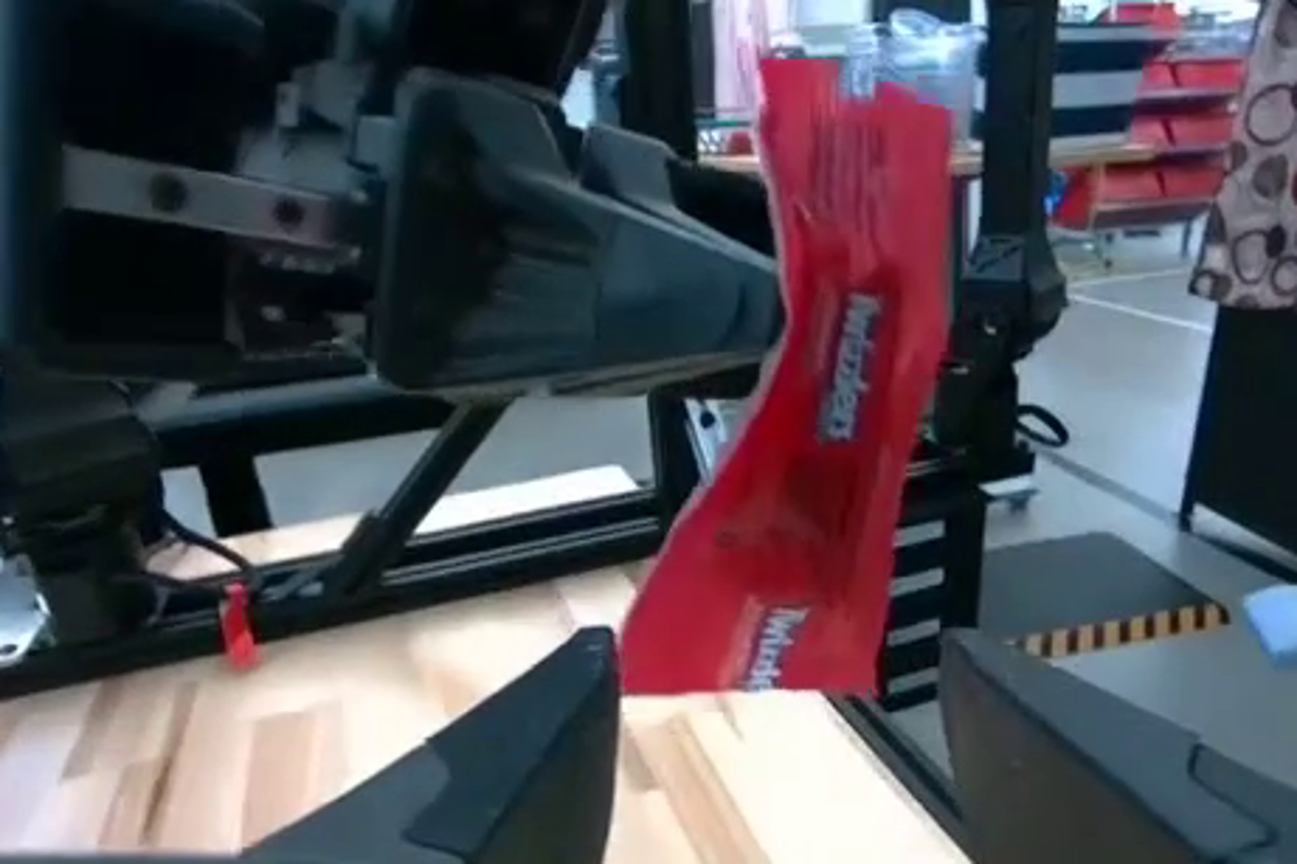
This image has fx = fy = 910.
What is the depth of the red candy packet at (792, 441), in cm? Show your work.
True size ≈ 10.7 cm
Edge pixels: (743, 689), (862, 95)
Size in the image = sqrt((862 - 743)^2 + (689 - 95)^2) = 606 px
Distance = focal length * true size / size in the image = 910 * 10.7 / 606 = 16.1 cm
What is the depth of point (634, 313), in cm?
16.0
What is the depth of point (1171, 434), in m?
3.072
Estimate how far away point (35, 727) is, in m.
0.480
